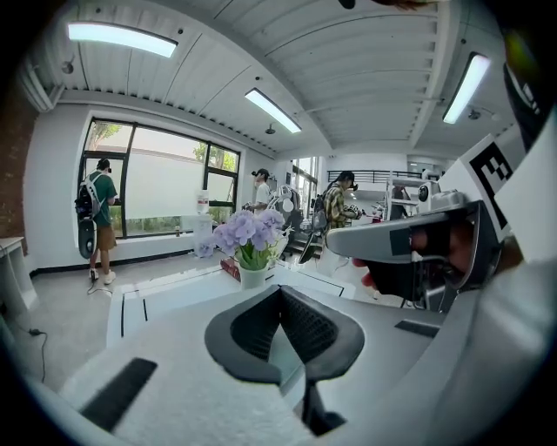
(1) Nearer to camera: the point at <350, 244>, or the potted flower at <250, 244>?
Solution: The point at <350, 244>.
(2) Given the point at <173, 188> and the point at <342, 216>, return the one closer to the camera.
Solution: The point at <342, 216>.
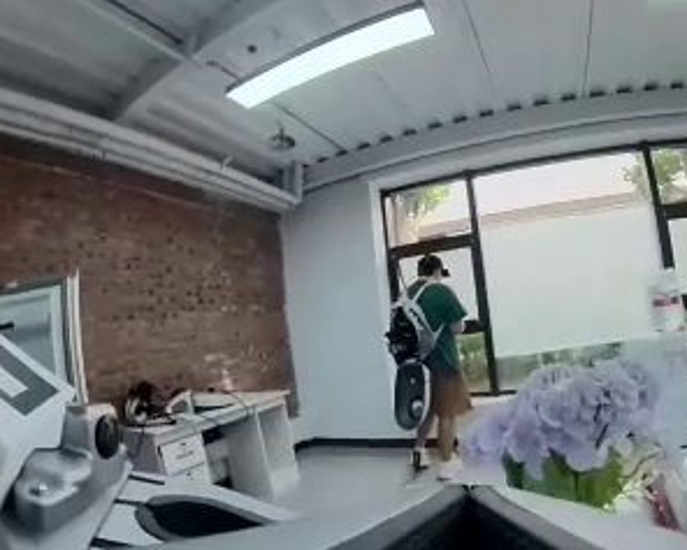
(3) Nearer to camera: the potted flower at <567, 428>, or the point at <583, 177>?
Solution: The potted flower at <567, 428>.
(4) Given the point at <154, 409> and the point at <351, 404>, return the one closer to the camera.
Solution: The point at <154, 409>.
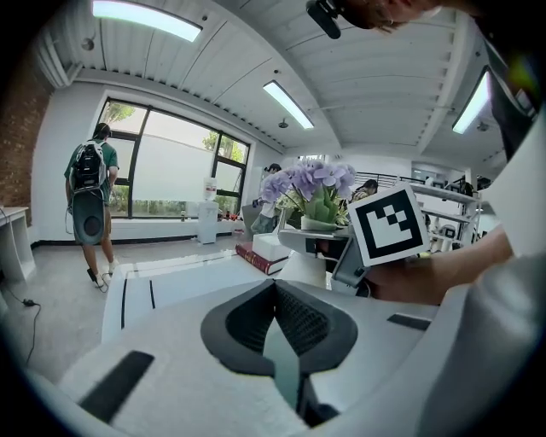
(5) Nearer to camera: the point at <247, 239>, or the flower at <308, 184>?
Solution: The flower at <308, 184>.
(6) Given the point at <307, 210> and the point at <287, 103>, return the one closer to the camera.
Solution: The point at <307, 210>.
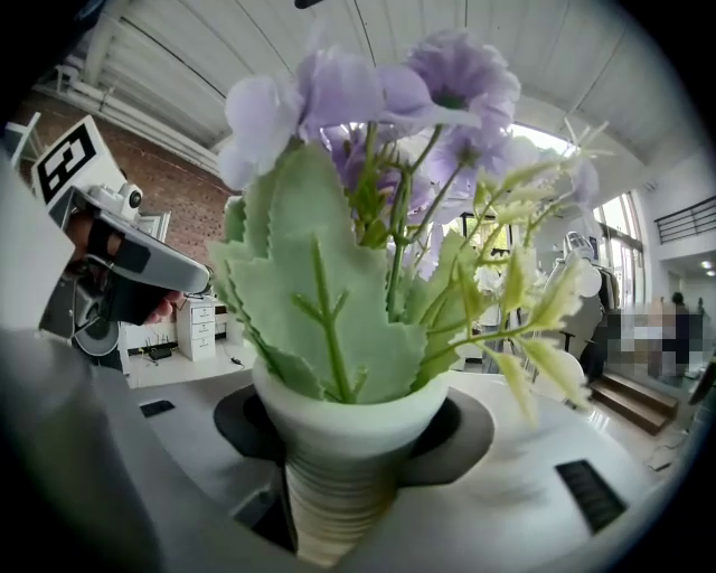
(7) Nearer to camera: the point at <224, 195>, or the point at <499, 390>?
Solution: The point at <499, 390>.
